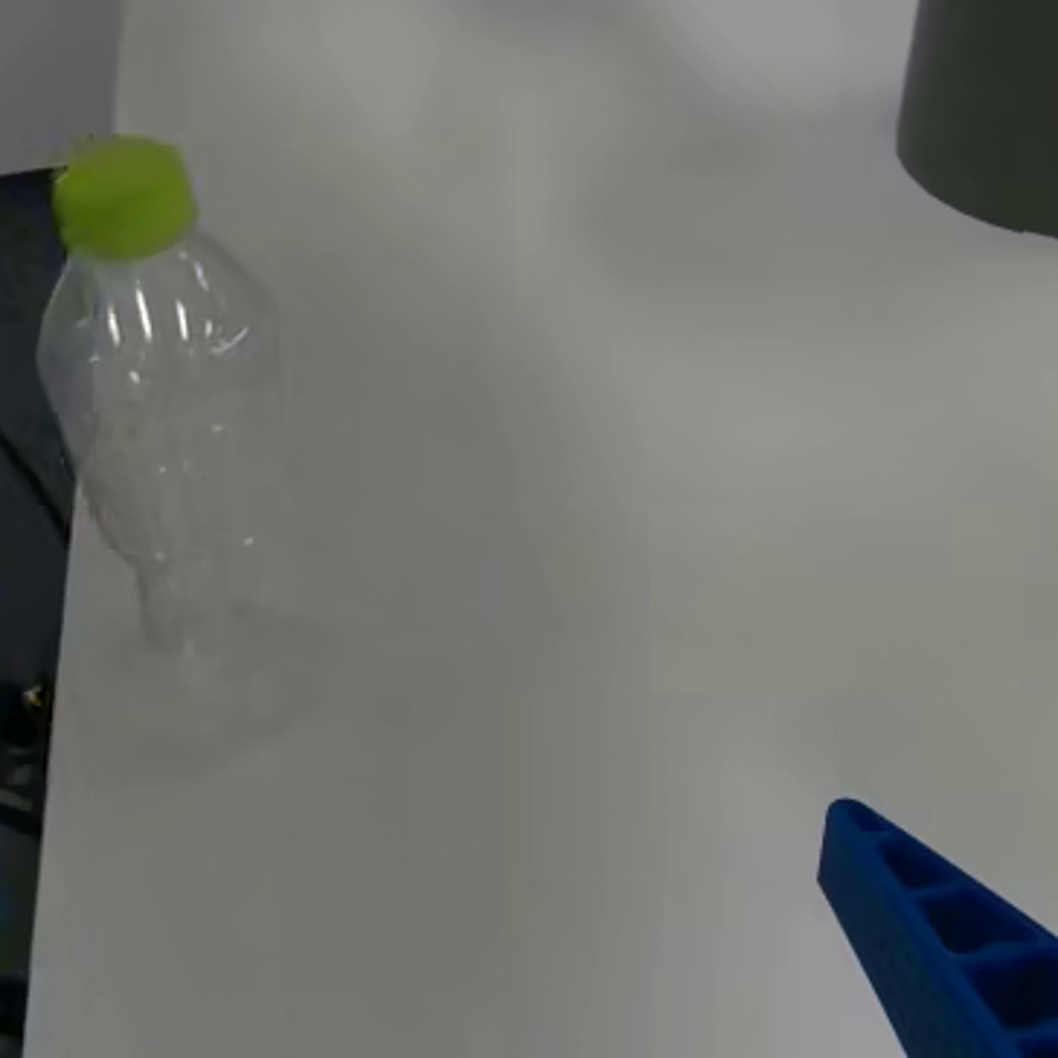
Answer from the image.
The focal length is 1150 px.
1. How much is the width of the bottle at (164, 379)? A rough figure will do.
Roughly 6 centimeters
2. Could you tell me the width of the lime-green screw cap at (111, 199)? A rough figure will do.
Roughly 3 centimeters
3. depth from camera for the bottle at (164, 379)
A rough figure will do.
Roughly 28 centimeters
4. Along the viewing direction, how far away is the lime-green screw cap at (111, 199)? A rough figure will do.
Roughly 26 centimeters
